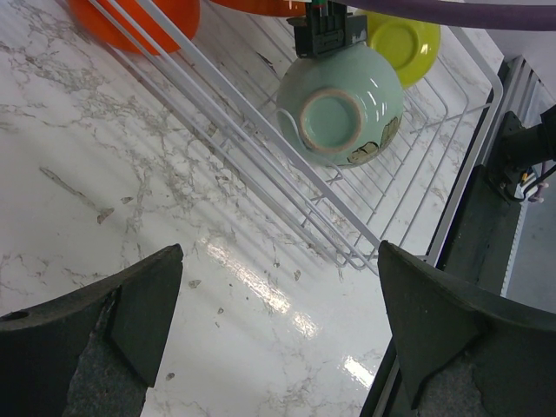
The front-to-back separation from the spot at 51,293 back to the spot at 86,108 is 1.6 in.
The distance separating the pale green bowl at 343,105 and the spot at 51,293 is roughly 10.2 in.
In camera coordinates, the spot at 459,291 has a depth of 3.6 in.
